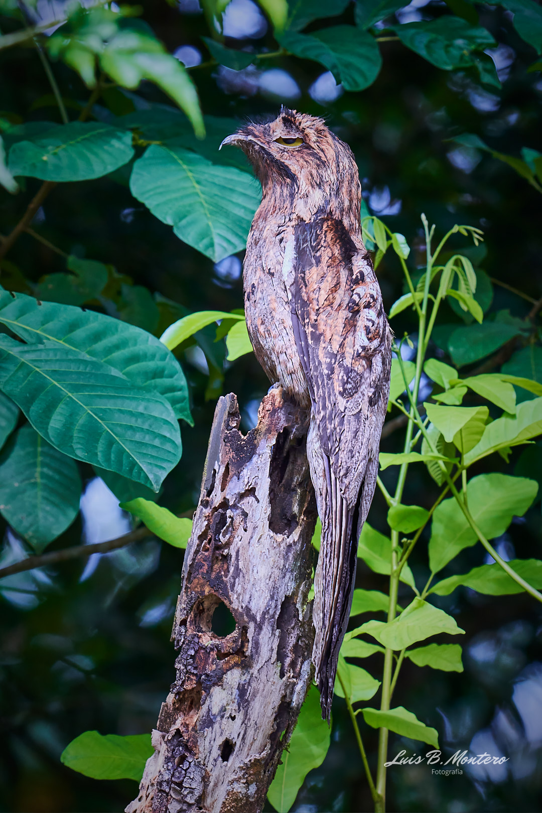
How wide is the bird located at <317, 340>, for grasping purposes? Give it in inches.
About 3.3 in, judging by the image.
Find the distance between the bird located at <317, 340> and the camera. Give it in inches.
18.9 in or so.
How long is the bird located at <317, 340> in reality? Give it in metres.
Roughly 0.370 m.
